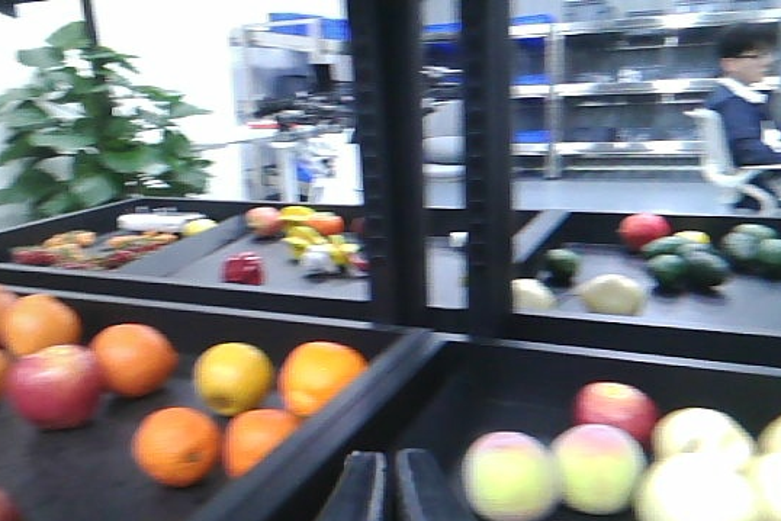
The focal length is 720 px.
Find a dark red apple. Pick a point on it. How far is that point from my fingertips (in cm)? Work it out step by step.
Where the fingertips would meet: pixel (387, 506), depth ~ 12.0 cm
Dark red apple: pixel (54, 383), depth ~ 78.3 cm
Forward = object depth - fingertip depth = 78.3 - 12.0 = 66.3 cm
Right of the fingertips ~ -35.9 cm
Down from the fingertips ~ 3.1 cm
Straight-line distance = sqrt(forward**2 + right**2 + down**2) = sqrt(66.3**2 + (-35.9)**2 + 3.1**2) = 75.5 cm
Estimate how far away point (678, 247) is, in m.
1.29
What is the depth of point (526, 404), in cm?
82.9
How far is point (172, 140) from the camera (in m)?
2.83
